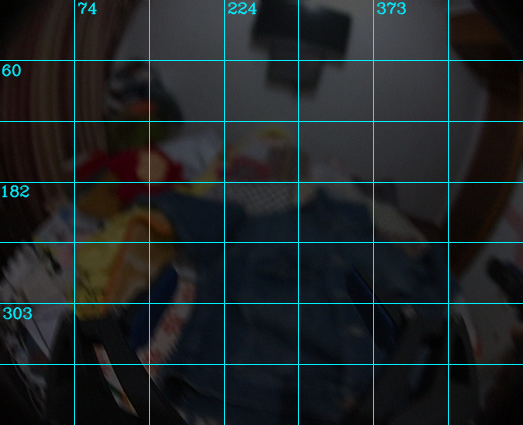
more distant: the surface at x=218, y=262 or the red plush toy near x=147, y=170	the red plush toy near x=147, y=170
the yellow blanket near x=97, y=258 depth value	30.4cm
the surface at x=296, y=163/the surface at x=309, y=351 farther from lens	the surface at x=296, y=163
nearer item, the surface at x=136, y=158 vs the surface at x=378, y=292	the surface at x=378, y=292
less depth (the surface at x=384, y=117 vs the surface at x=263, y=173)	the surface at x=263, y=173
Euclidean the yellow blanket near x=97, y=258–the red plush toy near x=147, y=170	36.2cm
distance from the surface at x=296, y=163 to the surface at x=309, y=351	72.1cm
